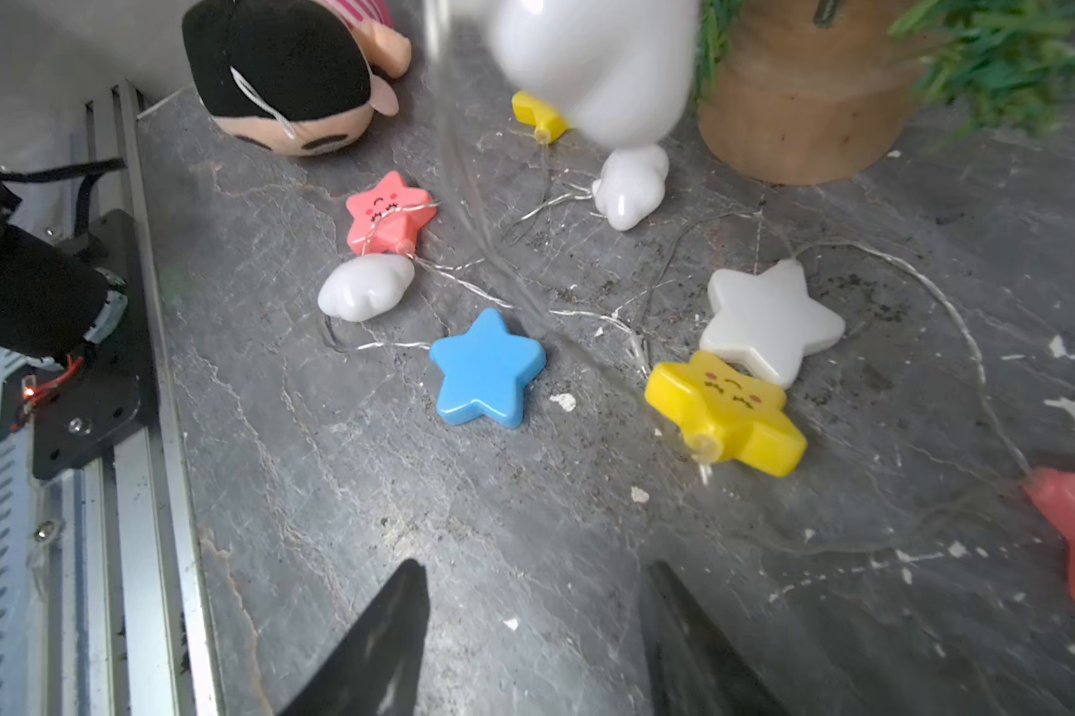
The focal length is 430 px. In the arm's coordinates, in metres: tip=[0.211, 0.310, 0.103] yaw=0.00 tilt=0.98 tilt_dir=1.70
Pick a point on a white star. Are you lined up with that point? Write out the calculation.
White star: at (766, 328)
Going straight down, the gripper lands at: (581, 582)
Gap right in the picture ≈ 0.086 m
Gap up in the picture ≈ 0.093 m
Picture right, in the arm's axes = (cos(yaw), sin(yaw)) = (cos(0.00), sin(0.00)) = (1.000, 0.000)
Picture up, in the arm's axes = (-sin(yaw), cos(yaw)) = (0.000, 1.000)
Move = gap right * picture right + gap up * picture up = 0.086 * (1.000, 0.000) + 0.093 * (0.000, 1.000) = (0.086, 0.093) m
New position = tip + move = (0.211, 0.310) + (0.086, 0.093) = (0.297, 0.403) m
Distance to move = sqrt(0.086^2 + 0.093^2) = 0.127 m
Lined up (within 0.02 m)? 0.127 >= 0.02, so no
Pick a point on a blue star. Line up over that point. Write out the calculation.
Blue star: at (487, 359)
Going straight down, the gripper lands at: (581, 582)
Gap right in the picture ≈ -0.042 m
Gap up in the picture ≈ 0.089 m
Picture right, in the arm's axes = (cos(yaw), sin(yaw)) = (cos(0.00), sin(0.00)) = (1.000, 0.000)
Picture up, in the arm's axes = (-sin(yaw), cos(yaw)) = (0.000, 1.000)
Move = gap right * picture right + gap up * picture up = -0.042 * (1.000, 0.000) + 0.089 * (0.000, 1.000) = (-0.042, 0.089) m
New position = tip + move = (0.211, 0.310) + (-0.042, 0.089) = (0.169, 0.399) m
Distance to move = sqrt((-0.042)^2 + 0.089^2) = 0.098 m
Already lined up (within 0.02 m)? 0.098 >= 0.02, so no
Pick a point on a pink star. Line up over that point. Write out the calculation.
Pink star: at (393, 209)
Going straight down, the gripper lands at: (581, 582)
Gap right in the picture ≈ -0.108 m
Gap up in the picture ≈ 0.189 m
Picture right, in the arm's axes = (cos(yaw), sin(yaw)) = (cos(0.00), sin(0.00)) = (1.000, 0.000)
Picture up, in the arm's axes = (-sin(yaw), cos(yaw)) = (0.000, 1.000)
Move = gap right * picture right + gap up * picture up = -0.108 * (1.000, 0.000) + 0.189 * (0.000, 1.000) = (-0.108, 0.189) m
New position = tip + move = (0.211, 0.310) + (-0.108, 0.189) = (0.103, 0.499) m
Distance to move = sqrt((-0.108)^2 + 0.189^2) = 0.218 m
Already lined up (within 0.02 m)? 0.218 >= 0.02, so no
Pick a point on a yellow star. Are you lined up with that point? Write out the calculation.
Yellow star: at (724, 407)
Going straight down, the gripper lands at: (581, 582)
Gap right in the picture ≈ 0.059 m
Gap up in the picture ≈ 0.055 m
Picture right, in the arm's axes = (cos(yaw), sin(yaw)) = (cos(0.00), sin(0.00)) = (1.000, 0.000)
Picture up, in the arm's axes = (-sin(yaw), cos(yaw)) = (0.000, 1.000)
Move = gap right * picture right + gap up * picture up = 0.059 * (1.000, 0.000) + 0.055 * (0.000, 1.000) = (0.059, 0.055) m
New position = tip + move = (0.211, 0.310) + (0.059, 0.055) = (0.270, 0.365) m
Distance to move = sqrt(0.059^2 + 0.055^2) = 0.081 m
Lined up (within 0.02 m)? 0.081 >= 0.02, so no
